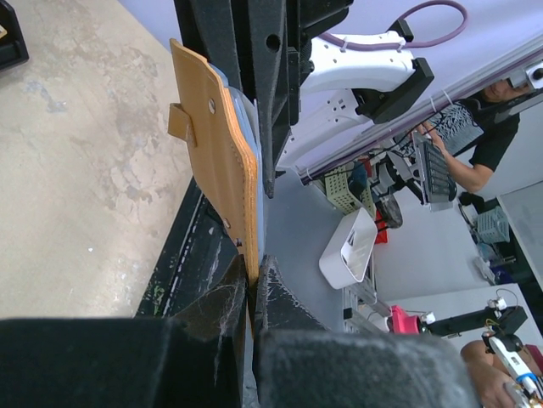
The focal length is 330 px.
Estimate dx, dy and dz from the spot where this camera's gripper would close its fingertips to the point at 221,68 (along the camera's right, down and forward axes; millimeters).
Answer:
(-20, -97, 23)

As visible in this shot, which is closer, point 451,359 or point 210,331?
point 451,359

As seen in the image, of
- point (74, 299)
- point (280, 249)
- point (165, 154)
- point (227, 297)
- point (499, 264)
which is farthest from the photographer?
point (499, 264)

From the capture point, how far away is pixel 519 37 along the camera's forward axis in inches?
28.19

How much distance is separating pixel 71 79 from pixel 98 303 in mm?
367

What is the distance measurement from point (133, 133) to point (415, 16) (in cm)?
63.1

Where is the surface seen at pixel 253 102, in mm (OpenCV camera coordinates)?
(-12, -56, 176)

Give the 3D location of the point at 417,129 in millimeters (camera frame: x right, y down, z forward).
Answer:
(380, -207, 883)

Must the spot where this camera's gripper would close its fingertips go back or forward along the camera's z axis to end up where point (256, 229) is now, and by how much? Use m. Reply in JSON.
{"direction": "back", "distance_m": 0.034}

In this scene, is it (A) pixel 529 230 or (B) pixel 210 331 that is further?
(A) pixel 529 230

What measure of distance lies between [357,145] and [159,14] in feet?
1.982

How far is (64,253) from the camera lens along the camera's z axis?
42.5cm

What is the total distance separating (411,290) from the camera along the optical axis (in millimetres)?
2731

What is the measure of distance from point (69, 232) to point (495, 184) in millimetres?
3323

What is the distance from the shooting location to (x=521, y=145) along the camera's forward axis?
2.567m

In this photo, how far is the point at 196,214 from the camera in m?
0.636

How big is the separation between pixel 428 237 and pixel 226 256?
2741 millimetres

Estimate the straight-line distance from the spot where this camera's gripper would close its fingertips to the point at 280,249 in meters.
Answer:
0.657

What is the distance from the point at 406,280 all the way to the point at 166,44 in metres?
2.650

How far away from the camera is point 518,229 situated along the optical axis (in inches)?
108.39

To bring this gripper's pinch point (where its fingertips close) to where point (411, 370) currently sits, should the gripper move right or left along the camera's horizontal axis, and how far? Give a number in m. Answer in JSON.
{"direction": "right", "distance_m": 0.021}

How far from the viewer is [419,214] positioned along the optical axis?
3.178m

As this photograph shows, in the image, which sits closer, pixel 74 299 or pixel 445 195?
pixel 74 299

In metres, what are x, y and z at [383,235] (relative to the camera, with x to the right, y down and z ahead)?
(1.047, 0.282, 3.220)

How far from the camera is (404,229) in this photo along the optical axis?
3169mm

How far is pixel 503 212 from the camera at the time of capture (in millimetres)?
2807

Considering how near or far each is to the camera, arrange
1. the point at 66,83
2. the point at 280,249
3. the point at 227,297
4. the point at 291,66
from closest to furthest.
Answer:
the point at 227,297, the point at 291,66, the point at 66,83, the point at 280,249
